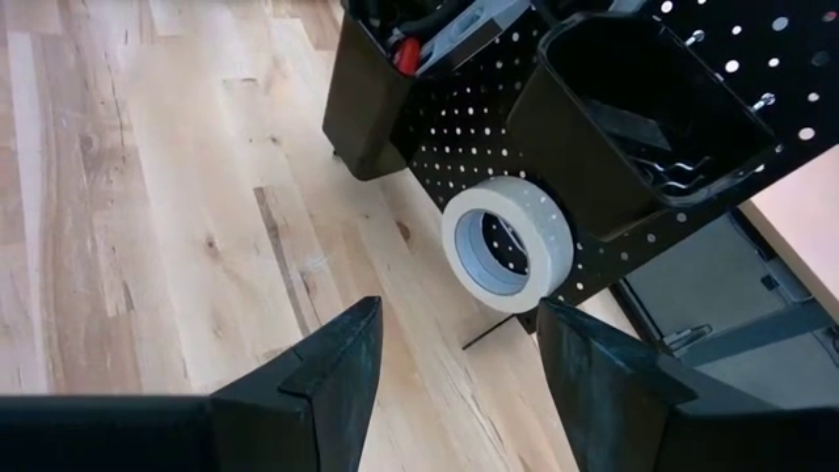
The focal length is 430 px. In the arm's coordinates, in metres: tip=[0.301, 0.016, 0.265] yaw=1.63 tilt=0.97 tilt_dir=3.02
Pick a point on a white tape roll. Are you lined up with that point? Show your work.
White tape roll: pixel (505, 197)
Where the gripper would land if lowered straight down: (346, 451)
Offset right in the picture ≈ 0.092 m
Offset up in the picture ≈ 0.164 m
Picture right, in the arm's axes = (cos(yaw), sin(yaw)) = (cos(1.63), sin(1.63)) = (-0.059, 0.998)
Picture up, in the arm's axes = (-sin(yaw), cos(yaw)) = (-0.998, -0.059)
Move = offset right × picture right + offset up × picture up = 0.092 × (-0.059, 0.998) + 0.164 × (-0.998, -0.059) = (-0.169, 0.082) m
Target = tip + move = (0.301, 0.016) + (-0.169, 0.082) = (0.132, 0.098) m
Length of the move = √((-0.169)² + 0.082²) = 0.188 m
Lined up (within 0.02 m)? 0.188 ≥ 0.02, so no
